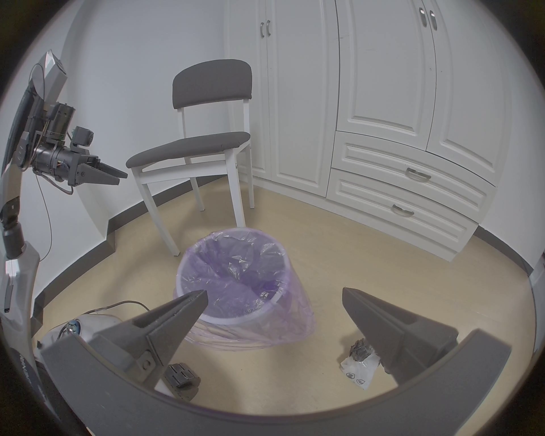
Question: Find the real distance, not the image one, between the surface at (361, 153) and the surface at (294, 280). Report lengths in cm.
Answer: ~62.1 cm.

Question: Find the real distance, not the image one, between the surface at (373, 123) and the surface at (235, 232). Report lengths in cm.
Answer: ~67.6 cm.

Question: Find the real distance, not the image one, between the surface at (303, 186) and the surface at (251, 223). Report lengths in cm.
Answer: ~38.5 cm.

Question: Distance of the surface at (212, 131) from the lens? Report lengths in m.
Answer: ~1.071 m.

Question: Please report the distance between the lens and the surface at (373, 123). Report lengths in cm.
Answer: ~47.2 cm.

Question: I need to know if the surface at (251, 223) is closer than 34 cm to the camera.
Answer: No.

